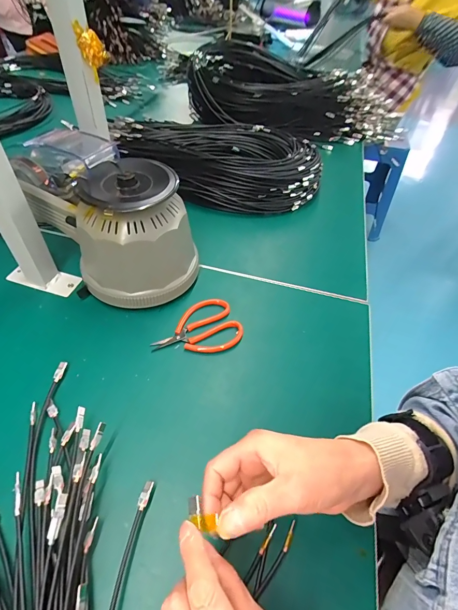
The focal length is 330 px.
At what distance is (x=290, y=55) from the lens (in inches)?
59.63

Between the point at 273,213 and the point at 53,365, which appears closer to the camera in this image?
the point at 53,365

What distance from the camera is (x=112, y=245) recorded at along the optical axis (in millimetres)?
376

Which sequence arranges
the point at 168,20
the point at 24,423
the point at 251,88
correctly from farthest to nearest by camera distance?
1. the point at 168,20
2. the point at 251,88
3. the point at 24,423

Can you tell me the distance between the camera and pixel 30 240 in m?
0.40

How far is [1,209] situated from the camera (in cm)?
36.3

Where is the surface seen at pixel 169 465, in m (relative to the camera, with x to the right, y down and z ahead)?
(-0.059, 0.160, 0.325)

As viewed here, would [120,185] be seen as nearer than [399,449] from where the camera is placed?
No

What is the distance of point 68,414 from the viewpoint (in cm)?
34.3

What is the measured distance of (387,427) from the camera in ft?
0.95

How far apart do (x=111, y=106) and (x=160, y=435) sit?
36.93 inches

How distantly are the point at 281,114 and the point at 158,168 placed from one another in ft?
1.86

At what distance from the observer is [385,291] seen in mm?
1884

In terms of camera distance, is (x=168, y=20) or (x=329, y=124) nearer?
(x=329, y=124)

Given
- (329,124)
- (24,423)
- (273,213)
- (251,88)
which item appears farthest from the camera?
(329,124)

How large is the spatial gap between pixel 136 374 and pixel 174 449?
0.10m

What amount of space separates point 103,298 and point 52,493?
0.23m

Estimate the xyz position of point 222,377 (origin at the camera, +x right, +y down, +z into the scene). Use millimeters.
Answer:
(-8, 87, 389)

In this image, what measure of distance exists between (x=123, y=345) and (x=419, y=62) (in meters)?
1.55

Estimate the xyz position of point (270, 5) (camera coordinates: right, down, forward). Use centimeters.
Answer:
(23.7, -170.0, 185.7)

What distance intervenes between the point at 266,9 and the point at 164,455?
2487mm

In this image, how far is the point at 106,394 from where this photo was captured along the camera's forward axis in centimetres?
36.4

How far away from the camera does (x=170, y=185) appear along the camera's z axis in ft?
1.26
